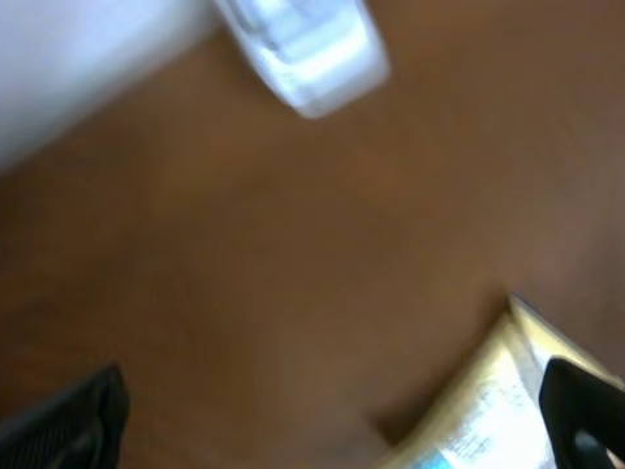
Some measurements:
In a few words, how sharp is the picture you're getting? Quite blurry
Estimate depth: the surface at [559, 409]. Use inches. Use a full sentence. The z-distance from the camera to the surface at [559, 409] is 3.4 inches.
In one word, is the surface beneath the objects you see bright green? Brown
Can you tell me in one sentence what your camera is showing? I see a blurry brown surface with part of a white object at the top, a shiny, pale gold and white item at the lower right, and dark gripper fingers at the bottom corners.
